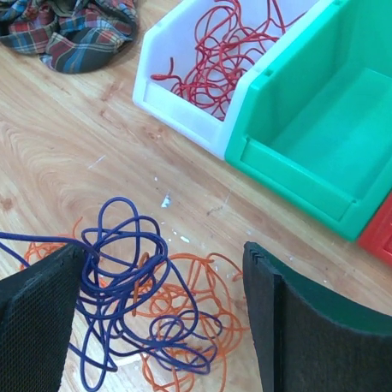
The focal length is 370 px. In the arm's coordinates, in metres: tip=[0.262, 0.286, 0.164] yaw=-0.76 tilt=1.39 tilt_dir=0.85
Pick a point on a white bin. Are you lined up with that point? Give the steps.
White bin: at (178, 115)
Spot straight below the gripper: (215, 327)
Gap right in the picture ≈ -0.019 m
Gap up in the picture ≈ 0.177 m
Picture right, in the arm's axes = (cos(yaw), sin(yaw)) = (cos(-0.76), sin(-0.76)) = (0.725, -0.689)
Picture up, in the arm's axes = (-sin(yaw), cos(yaw)) = (0.689, 0.725)
Move = gap right × picture right + gap up × picture up = -0.019 × (0.725, -0.689) + 0.177 × (0.689, 0.725) = (0.108, 0.141) m
Goal = tip + move = (0.262, 0.286) + (0.108, 0.141) = (0.370, 0.427) m
Length of the move = √(0.108² + 0.141²) = 0.178 m
Lined up (within 0.02 m)? 0.178 ≥ 0.02, so no
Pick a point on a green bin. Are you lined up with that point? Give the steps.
Green bin: at (366, 111)
Spot straight below the gripper: (215, 327)
Gap right in the picture ≈ 0.148 m
Gap up in the picture ≈ 0.178 m
Picture right, in the arm's axes = (cos(yaw), sin(yaw)) = (cos(-0.76), sin(-0.76)) = (0.725, -0.689)
Picture up, in the arm's axes = (-sin(yaw), cos(yaw)) = (0.689, 0.725)
Move = gap right × picture right + gap up × picture up = 0.148 × (0.725, -0.689) + 0.178 × (0.689, 0.725) = (0.230, 0.027) m
Goal = tip + move = (0.262, 0.286) + (0.230, 0.027) = (0.492, 0.313) m
Length of the move = √(0.230² + 0.027²) = 0.232 m
Lined up (within 0.02 m)? 0.232 ≥ 0.02, so no
